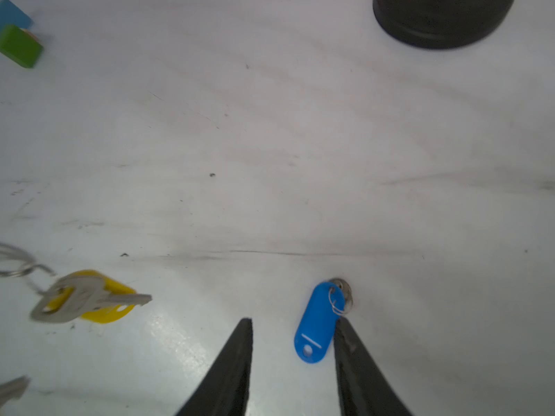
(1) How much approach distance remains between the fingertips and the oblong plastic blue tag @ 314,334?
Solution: Approximately 3.6 cm.
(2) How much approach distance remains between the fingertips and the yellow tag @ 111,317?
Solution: Approximately 5.5 cm.
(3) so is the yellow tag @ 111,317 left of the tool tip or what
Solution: Yes.
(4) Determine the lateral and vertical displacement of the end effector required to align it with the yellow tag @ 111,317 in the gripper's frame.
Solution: Shift 13.0 cm left and 6.4 cm down.
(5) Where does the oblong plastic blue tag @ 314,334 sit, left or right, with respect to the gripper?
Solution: Right, I think.
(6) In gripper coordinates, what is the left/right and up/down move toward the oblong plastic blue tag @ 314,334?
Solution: It's 1.7 cm right and 5.6 cm down.
